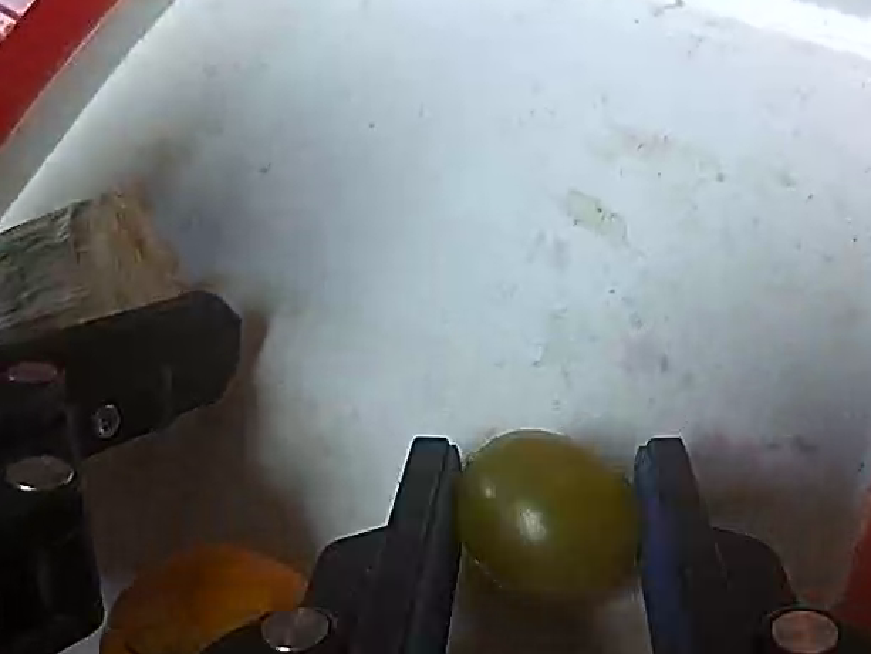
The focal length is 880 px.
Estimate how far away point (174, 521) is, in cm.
13.6
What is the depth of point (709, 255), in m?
0.149
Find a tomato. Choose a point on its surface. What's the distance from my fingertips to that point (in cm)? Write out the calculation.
Where the fingertips would meet: pixel (542, 480), depth ≈ 12.9 cm
Tomato: pixel (546, 513), depth ≈ 10.8 cm
Ahead = object depth − fingertip depth = 10.8 − 12.9 = -2.1 cm
Right of the fingertips ≈ 0.0 cm
Down from the fingertips ≈ -0.2 cm
Straight-line distance = √(ahead² + right² + down²) = √((-2.1)² + 0.0² + (-0.2)²) = 2.1 cm
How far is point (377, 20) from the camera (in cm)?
19.2
